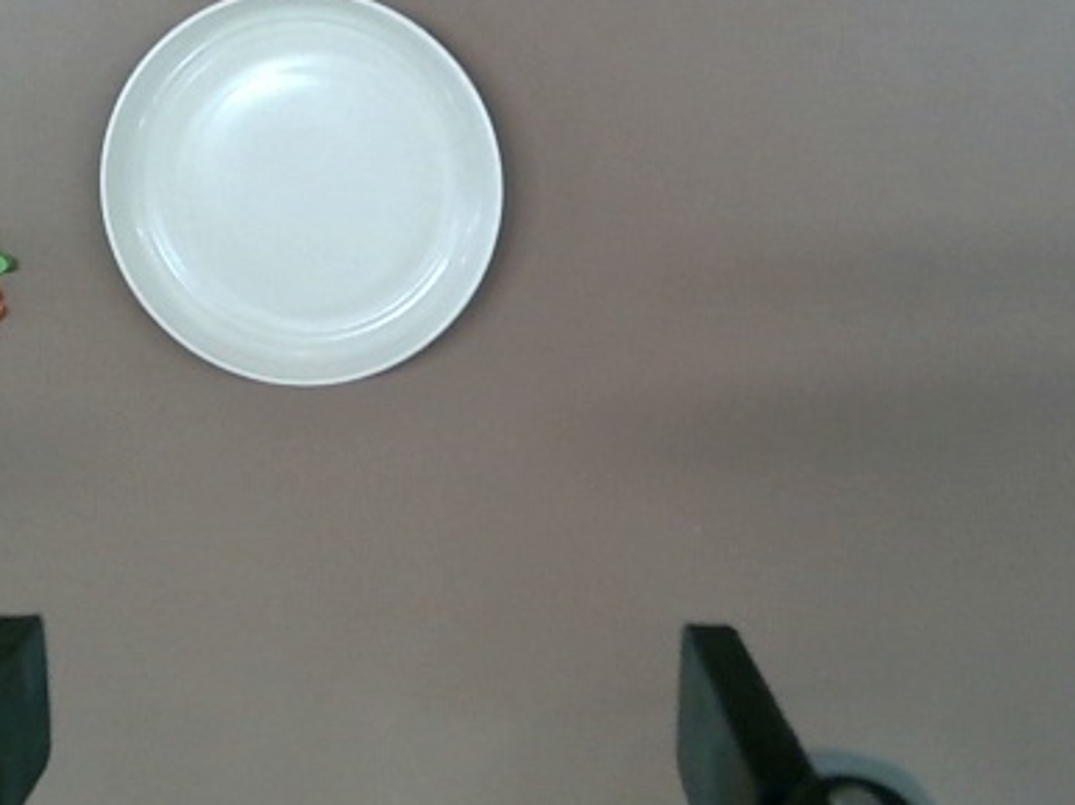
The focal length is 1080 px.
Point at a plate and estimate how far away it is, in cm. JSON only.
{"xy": [304, 182], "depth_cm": 55.3}
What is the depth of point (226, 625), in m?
0.61
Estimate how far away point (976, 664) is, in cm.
60.8
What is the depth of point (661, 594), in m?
0.60
